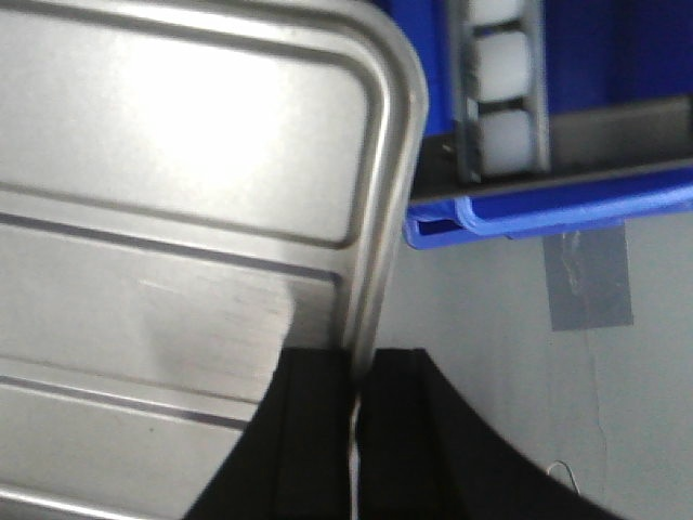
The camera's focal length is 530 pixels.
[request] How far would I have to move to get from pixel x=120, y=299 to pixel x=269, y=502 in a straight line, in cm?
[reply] 7.6 centimetres
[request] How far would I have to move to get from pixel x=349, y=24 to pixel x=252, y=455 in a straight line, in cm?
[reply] 7.9 centimetres
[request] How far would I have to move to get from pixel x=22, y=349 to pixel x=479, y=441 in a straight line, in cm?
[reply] 11.4 centimetres
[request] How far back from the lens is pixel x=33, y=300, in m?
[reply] 0.130 metres
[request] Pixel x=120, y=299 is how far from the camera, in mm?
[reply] 128 millimetres
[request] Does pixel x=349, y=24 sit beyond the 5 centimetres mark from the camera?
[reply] Yep
